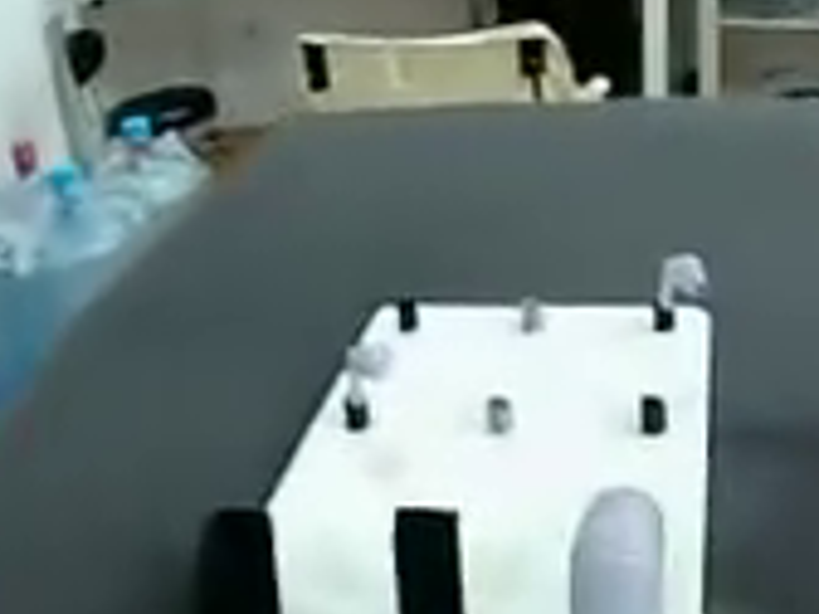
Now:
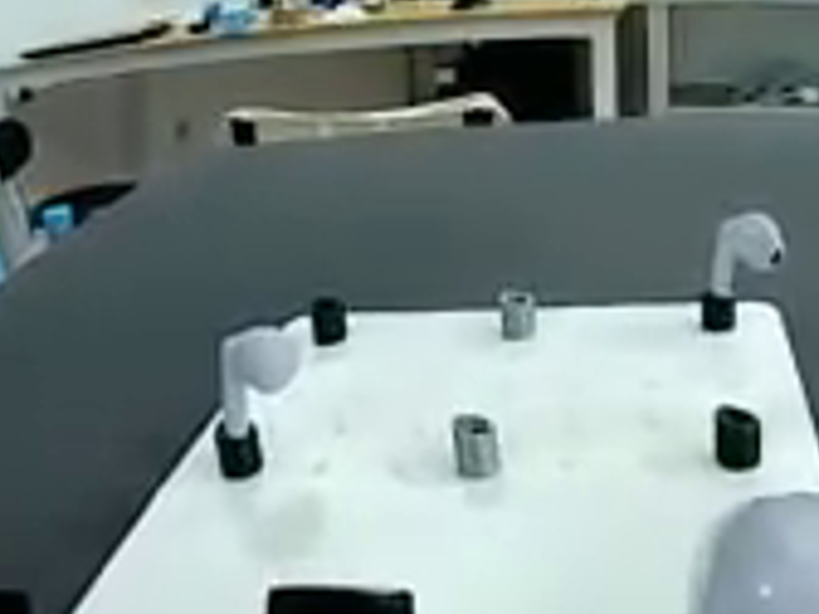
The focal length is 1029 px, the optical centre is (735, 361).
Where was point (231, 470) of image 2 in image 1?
[352, 425]
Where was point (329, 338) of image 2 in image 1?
[407, 327]
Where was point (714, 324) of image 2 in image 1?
[660, 326]
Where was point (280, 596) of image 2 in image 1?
[401, 513]
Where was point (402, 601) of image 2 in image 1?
[453, 516]
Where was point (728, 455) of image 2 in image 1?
[647, 427]
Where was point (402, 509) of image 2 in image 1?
[455, 454]
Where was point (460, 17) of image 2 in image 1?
out of view
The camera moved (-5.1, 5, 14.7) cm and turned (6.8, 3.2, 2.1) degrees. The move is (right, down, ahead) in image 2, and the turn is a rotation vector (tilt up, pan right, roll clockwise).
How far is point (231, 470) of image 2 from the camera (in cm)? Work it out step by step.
In image 1: (352, 425)
Lens distortion: too large to triangulate
Estimated depth ≈ 22.4 cm
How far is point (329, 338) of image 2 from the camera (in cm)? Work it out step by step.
In image 1: (407, 327)
Lens distortion: too large to triangulate
Estimated depth ≈ 29.8 cm
